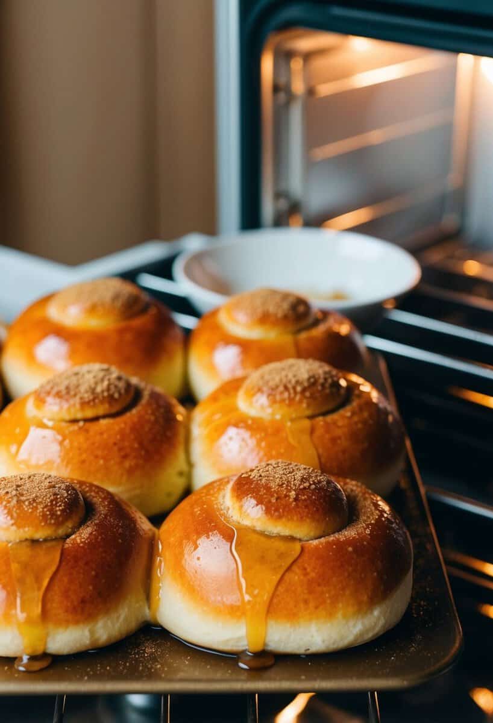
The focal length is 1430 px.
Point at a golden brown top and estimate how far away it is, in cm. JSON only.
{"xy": [287, 500], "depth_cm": 58.7}
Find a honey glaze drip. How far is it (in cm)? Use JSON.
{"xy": [260, 584], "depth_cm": 57.2}
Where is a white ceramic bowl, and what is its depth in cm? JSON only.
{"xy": [301, 270], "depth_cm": 92.3}
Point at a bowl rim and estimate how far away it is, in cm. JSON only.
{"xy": [278, 231], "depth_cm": 91.8}
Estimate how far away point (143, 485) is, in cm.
67.1
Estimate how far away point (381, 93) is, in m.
0.983
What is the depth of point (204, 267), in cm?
90.5
